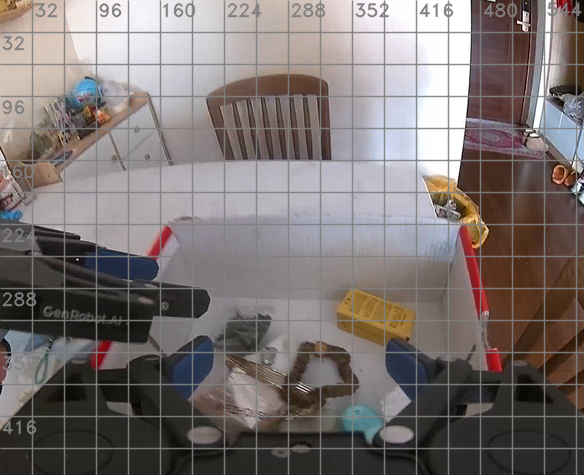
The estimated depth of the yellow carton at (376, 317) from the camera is 281 mm.
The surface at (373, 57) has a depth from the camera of 1025 mm.
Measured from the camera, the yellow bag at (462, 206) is 1175 mm away.
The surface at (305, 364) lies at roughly 265 mm from the camera.
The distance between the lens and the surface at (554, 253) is 1283 mm.
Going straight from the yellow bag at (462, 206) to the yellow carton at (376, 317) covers 1100 mm.
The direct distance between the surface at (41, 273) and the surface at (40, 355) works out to 379 mm.
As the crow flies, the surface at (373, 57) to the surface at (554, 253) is 1309 mm.
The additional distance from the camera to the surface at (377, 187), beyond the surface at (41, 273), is 400 mm.
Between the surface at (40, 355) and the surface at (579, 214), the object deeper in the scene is the surface at (579, 214).
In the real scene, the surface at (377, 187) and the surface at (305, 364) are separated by 325 mm, point to point.
